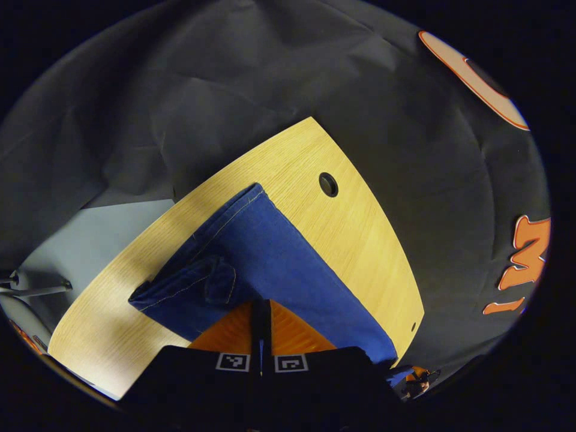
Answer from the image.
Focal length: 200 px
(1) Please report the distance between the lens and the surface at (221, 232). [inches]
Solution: ~8 in
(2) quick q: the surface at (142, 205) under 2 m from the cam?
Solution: yes
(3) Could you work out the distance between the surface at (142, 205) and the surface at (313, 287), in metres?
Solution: ~0.90 m
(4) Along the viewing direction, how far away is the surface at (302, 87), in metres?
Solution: ~0.36 m
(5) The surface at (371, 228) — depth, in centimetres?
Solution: ~46 cm
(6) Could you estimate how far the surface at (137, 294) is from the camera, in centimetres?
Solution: ~13 cm
